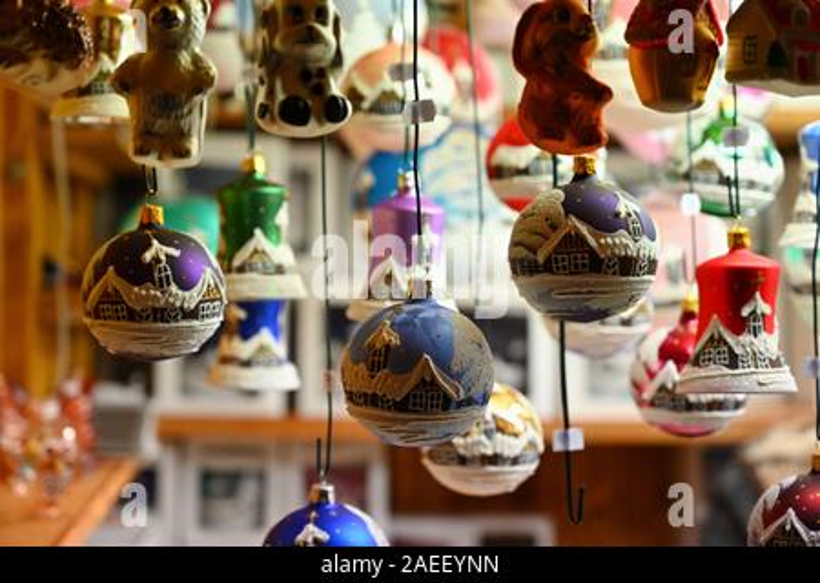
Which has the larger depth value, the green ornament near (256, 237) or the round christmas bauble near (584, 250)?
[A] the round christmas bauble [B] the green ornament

[B] the green ornament

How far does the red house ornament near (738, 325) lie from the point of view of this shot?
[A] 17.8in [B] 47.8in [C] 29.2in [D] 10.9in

[B] 47.8in

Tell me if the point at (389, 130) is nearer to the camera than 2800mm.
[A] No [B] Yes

[B] Yes

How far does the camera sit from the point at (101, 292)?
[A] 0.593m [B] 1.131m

[B] 1.131m

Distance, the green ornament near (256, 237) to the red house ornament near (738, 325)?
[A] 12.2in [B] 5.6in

[A] 12.2in

